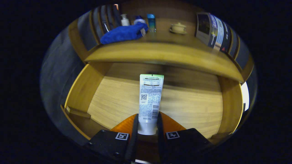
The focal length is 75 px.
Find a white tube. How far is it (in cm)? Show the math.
Location: (150, 100)
Endpoints: (139, 104), (159, 105)
Apparent span = √((159 - 139)² + (105 - 104)²) = 20 px
Real span ≈ 3.6 cm
Distance from the camera = focal length × real span / apparent span = 75 × 3.6 / 20 = 13.5 cm
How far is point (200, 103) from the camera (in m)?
0.192
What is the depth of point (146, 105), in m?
0.127
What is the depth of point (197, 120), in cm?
16.2
